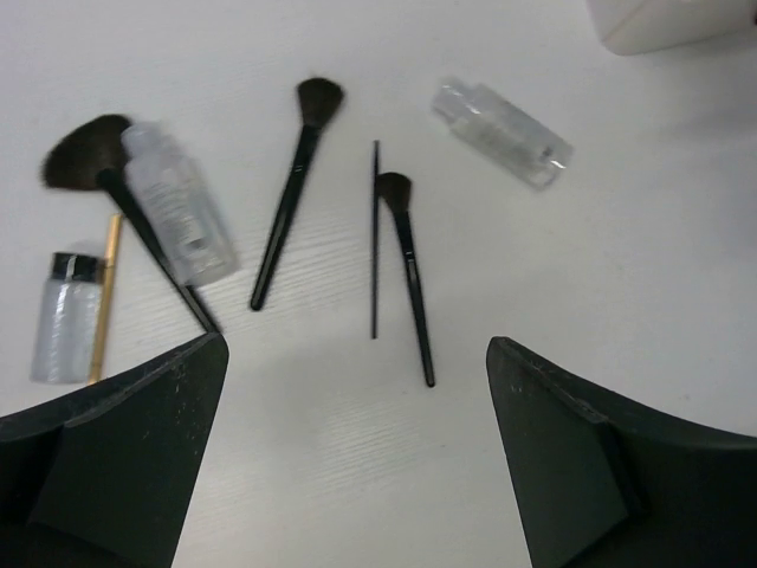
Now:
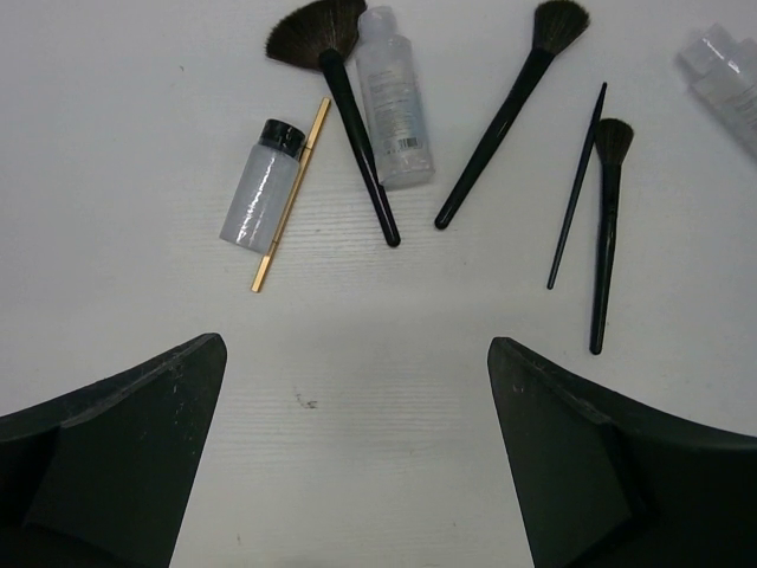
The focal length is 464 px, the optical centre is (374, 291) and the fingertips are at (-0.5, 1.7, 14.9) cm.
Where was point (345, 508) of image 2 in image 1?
out of view
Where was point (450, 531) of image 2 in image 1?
out of view
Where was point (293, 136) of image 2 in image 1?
[82, 264]
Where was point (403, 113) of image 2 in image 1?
[184, 218]
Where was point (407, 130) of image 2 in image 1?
[191, 234]
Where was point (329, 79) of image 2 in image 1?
[114, 196]
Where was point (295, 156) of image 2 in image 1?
[92, 280]
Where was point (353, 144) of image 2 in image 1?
[152, 252]
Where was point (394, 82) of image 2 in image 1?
[168, 191]
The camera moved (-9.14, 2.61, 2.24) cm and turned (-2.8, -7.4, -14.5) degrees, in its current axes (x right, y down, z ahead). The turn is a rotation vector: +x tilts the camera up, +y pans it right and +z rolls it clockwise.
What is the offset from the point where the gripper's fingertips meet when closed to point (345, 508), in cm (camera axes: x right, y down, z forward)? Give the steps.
Match in image 1: out of view, so can't triangulate
Depth by eye ≈ 34.8 cm
Right of the camera = (x - centre x) * depth / focal length = (345 - 374) * 34.8 / 464 = -2.2 cm
Down from the camera = (y - centre y) * depth / focal length = (508 - 291) * 34.8 / 464 = 16.3 cm
From the fingertips = (right, down, depth) - fingertips = (-2.2, 16.3, 34.8) - (-0.5, 1.7, 14.9) = (-1.7, 14.6, 19.9) cm
Is that point where the fingertips would close? no
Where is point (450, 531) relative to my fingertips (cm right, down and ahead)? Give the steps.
Match in image 1: out of view, so can't triangulate
Depth by eye ≈ 34.9 cm
Right of the camera ≈ 5.8 cm
Down from the camera ≈ 18.3 cm
From the fingertips = (right, down, depth) - fingertips = (5.8, 18.3, 34.9) - (-0.5, 1.7, 14.9) = (6.3, 16.6, 20.0) cm
Is that point where the fingertips would close? no
